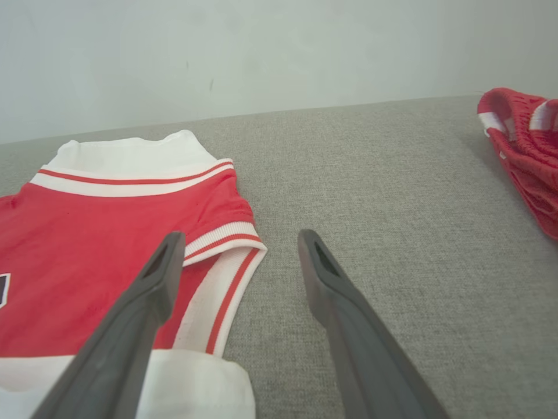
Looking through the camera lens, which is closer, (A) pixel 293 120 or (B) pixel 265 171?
(B) pixel 265 171

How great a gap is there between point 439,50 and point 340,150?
332 mm

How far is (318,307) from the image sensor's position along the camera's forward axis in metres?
0.086

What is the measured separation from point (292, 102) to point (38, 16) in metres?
0.409

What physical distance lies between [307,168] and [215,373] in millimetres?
151

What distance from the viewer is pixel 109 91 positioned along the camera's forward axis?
462 millimetres

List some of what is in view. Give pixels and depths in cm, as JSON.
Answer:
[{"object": "collar", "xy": [228, 268], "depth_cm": 14.1}]

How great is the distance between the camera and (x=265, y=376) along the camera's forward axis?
105 millimetres

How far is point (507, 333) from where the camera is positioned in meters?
0.115

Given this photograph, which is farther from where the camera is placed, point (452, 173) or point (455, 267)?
point (452, 173)

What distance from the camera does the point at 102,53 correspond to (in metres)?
0.432

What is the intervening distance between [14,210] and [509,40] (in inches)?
24.36

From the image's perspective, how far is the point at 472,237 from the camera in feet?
0.503

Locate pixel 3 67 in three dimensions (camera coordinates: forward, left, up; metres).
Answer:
(0.434, 0.463, 0.243)

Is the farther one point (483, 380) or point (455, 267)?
point (455, 267)

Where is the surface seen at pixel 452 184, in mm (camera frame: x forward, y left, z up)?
(189, -108, 16)

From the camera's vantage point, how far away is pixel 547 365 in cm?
10.6

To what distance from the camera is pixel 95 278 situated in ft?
0.448
